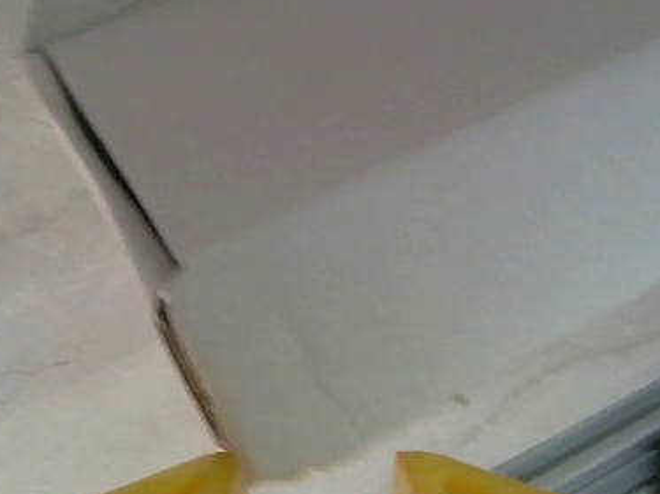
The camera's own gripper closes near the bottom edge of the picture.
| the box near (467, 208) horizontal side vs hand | right |
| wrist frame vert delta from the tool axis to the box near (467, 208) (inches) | up: 0.9 |
